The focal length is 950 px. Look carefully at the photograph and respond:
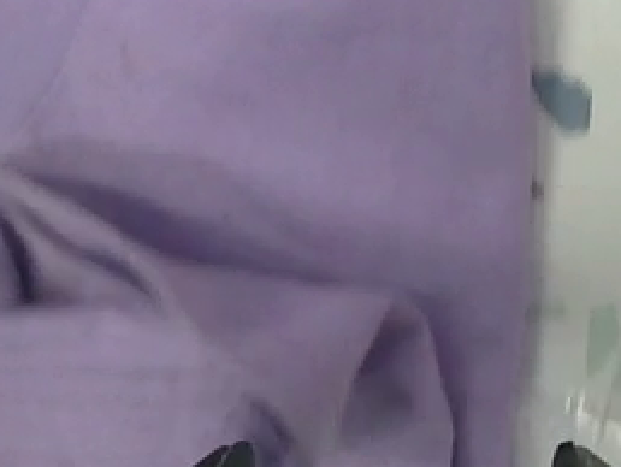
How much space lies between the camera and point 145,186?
0.22 m

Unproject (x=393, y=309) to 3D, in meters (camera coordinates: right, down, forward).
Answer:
(0.017, 0.015, 0.191)

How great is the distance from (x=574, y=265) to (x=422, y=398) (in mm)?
41

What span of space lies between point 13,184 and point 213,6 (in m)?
0.06

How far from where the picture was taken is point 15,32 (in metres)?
0.24

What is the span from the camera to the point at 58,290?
0.22m

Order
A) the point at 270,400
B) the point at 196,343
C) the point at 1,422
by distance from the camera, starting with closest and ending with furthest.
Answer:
the point at 270,400 → the point at 196,343 → the point at 1,422

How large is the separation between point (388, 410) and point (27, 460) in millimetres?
95

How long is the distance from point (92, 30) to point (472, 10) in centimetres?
9.0

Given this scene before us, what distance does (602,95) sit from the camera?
18.2cm

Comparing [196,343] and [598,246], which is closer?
[598,246]

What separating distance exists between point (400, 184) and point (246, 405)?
57 mm

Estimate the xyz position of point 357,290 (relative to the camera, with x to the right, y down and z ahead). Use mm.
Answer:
(10, 12, 196)

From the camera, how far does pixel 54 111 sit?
0.23m

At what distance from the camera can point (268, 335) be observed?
0.19m

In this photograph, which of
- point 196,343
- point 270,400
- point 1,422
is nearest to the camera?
point 270,400

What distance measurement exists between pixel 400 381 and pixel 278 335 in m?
0.03

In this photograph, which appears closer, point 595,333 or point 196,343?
point 595,333

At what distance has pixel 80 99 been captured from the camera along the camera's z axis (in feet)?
0.74

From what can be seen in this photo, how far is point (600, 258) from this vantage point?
7.33 inches

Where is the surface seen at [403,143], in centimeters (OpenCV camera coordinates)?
(1.9, -1.8, 19.5)

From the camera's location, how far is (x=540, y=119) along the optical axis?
0.615 feet

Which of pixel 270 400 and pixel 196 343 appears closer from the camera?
pixel 270 400
